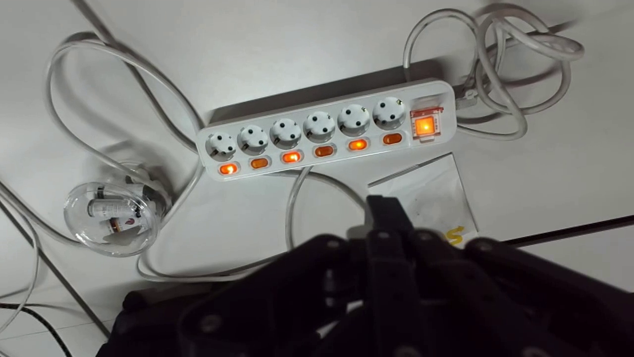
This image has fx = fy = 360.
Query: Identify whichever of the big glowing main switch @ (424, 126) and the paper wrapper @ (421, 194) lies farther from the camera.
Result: Farther: the paper wrapper
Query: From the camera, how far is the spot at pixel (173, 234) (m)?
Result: Around 0.567 m.
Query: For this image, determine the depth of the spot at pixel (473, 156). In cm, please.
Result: Estimated at 50.4 cm.
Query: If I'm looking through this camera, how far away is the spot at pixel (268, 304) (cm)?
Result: I'd say 9.2 cm.
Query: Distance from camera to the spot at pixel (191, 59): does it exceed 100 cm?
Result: No
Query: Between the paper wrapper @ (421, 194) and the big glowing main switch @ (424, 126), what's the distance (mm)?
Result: Best guess: 136 mm.
